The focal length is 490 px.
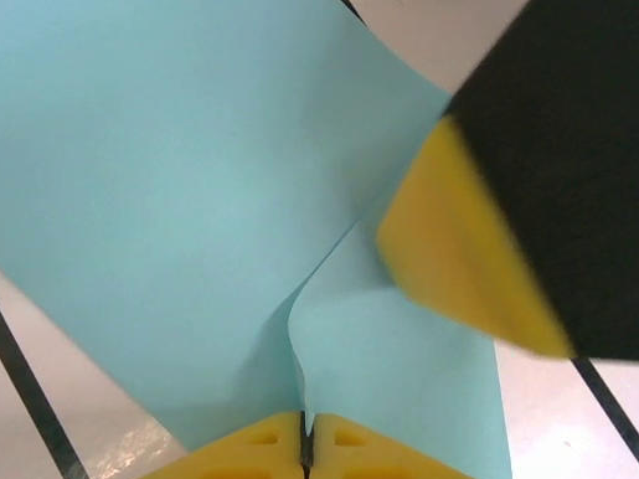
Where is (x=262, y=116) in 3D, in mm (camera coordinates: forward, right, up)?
(110, -13, 27)

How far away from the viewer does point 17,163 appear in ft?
0.325

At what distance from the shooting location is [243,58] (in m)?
0.113

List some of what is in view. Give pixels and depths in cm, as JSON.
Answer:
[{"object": "sheet", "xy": [154, 171], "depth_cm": 10.3}]

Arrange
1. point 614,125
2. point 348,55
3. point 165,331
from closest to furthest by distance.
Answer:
1. point 614,125
2. point 165,331
3. point 348,55

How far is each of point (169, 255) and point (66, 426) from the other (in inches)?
1.49

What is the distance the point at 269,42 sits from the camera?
11.5 centimetres

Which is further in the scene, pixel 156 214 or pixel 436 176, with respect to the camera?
pixel 156 214

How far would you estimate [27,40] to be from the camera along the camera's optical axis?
4.15 inches

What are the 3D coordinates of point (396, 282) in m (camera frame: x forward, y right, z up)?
(0.106, 0.016, -0.009)

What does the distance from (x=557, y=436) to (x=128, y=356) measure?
0.091 m

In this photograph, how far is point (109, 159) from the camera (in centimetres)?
10.2

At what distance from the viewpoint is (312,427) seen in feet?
0.273

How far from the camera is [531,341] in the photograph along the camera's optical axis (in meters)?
0.066

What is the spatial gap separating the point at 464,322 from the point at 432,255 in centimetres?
1.2

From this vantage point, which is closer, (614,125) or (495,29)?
(614,125)

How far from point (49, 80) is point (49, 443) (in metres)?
0.075

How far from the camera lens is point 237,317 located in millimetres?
99
